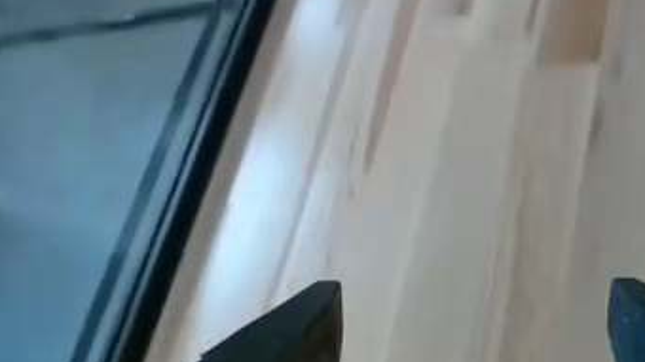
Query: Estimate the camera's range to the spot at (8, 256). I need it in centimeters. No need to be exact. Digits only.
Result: 250
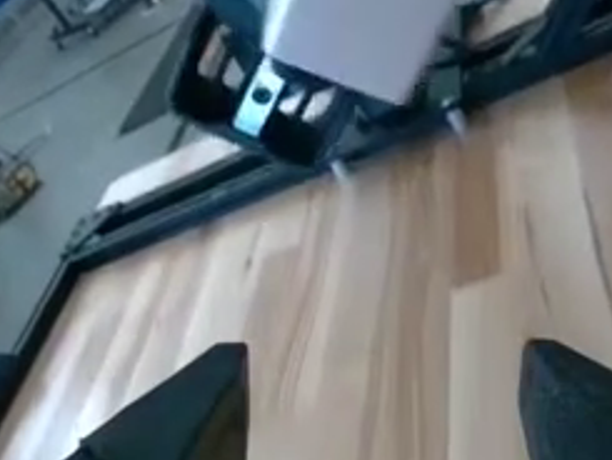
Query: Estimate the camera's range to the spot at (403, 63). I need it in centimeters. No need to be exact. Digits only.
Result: 16
